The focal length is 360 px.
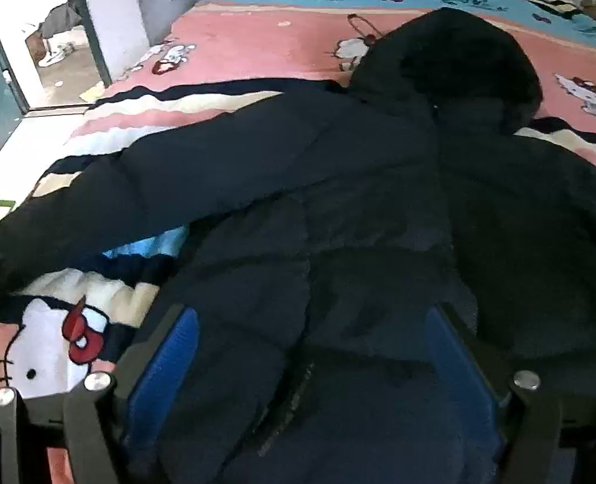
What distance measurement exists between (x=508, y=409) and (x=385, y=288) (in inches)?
8.57

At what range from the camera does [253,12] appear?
84.1cm

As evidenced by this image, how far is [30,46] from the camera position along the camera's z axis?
1.794m

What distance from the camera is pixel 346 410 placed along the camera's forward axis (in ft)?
0.688

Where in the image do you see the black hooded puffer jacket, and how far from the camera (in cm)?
(375,227), 33.1 cm

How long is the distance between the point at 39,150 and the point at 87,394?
70.61 inches

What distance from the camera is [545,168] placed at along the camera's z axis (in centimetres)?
39.6

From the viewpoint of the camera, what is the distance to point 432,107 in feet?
1.460

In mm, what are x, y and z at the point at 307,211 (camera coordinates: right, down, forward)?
(9, -29, 347)

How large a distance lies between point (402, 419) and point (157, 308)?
0.207 m

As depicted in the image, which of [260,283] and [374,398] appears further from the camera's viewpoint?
[260,283]

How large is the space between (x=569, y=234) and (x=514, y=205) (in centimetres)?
7.7

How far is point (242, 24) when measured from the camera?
76.5 centimetres

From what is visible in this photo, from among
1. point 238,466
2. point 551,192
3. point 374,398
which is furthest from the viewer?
point 551,192

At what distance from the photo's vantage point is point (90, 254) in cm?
33.0

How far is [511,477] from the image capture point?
46 millimetres

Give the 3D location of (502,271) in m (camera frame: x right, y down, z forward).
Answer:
(0.190, 0.031, 0.299)

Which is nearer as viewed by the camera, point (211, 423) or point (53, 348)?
point (211, 423)

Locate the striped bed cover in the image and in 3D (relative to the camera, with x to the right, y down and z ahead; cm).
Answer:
[257,50], at (-8.5, -38.5, 65.4)
